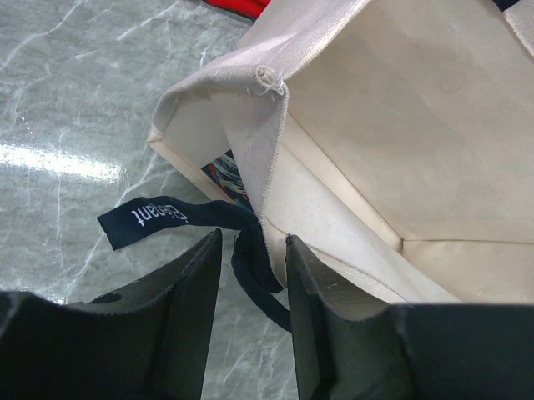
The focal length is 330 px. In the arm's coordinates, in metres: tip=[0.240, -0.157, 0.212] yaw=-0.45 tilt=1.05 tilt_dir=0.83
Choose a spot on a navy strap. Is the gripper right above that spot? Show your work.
Navy strap: pixel (142, 217)
Going straight down, the gripper lands at: (171, 235)
Gap right in the picture ≈ -0.029 m
Gap up in the picture ≈ 0.018 m
Picture right, in the arm's axes = (cos(yaw), sin(yaw)) = (cos(-0.45), sin(-0.45)) = (0.900, -0.435)
Picture up, in the arm's axes = (-sin(yaw), cos(yaw)) = (0.435, 0.900)
Move = gap right × picture right + gap up × picture up = -0.029 × (0.900, -0.435) + 0.018 × (0.435, 0.900) = (-0.018, 0.029) m
Target = tip + move = (0.240, -0.157) + (-0.018, 0.029) = (0.222, -0.128) m
Distance to move = √((-0.018)² + 0.029²) = 0.034 m
Lined up (within 0.02 m)? 0.034 ≥ 0.02, so no
